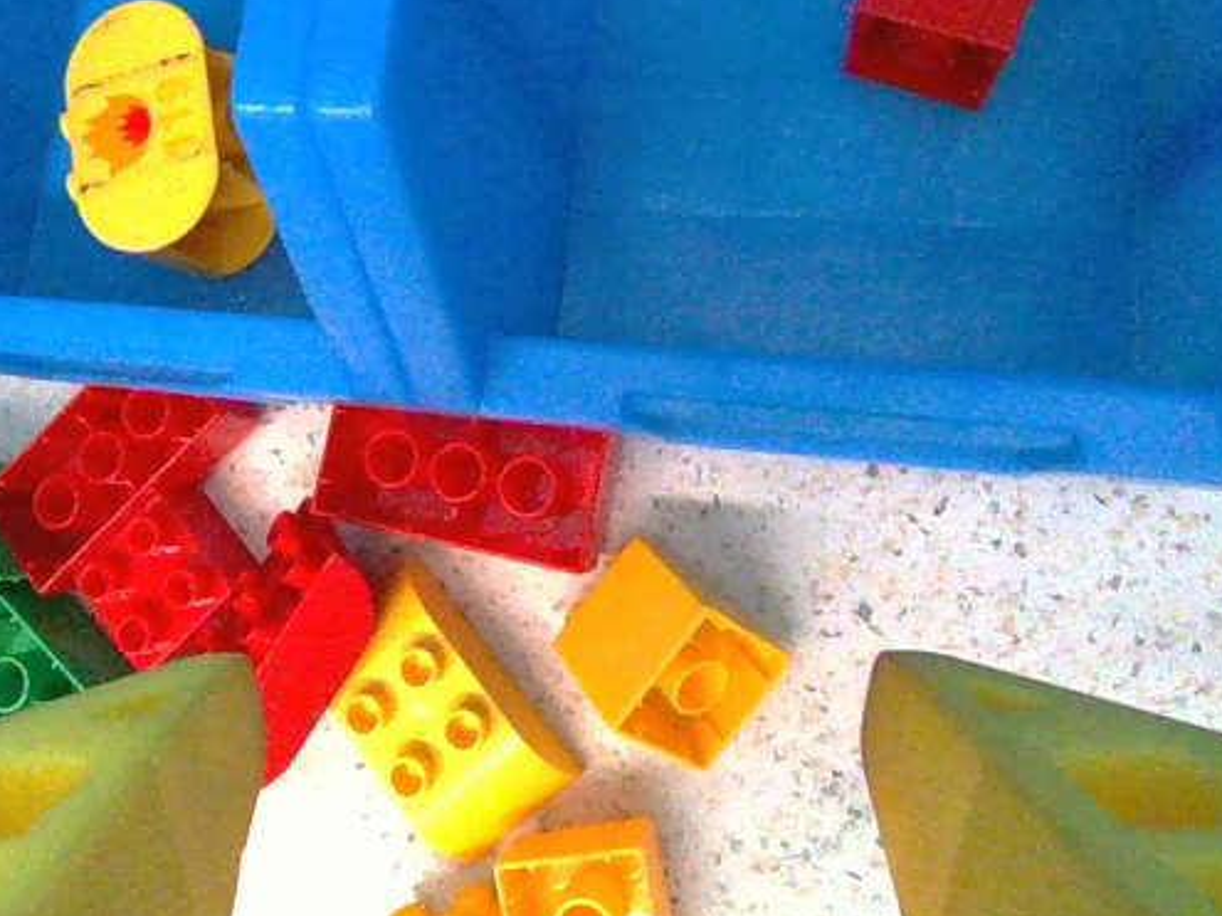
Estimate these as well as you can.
Turn this picture upside down. Is the yellow lego at pixel (667,667) then on the right or left of the smooth yellow block at pixel (435,717)?
Left
As a shutter curtain closes across the frame starting from the right, which is hidden last, the yellow lego at pixel (667,667) or the smooth yellow block at pixel (435,717)?
The smooth yellow block
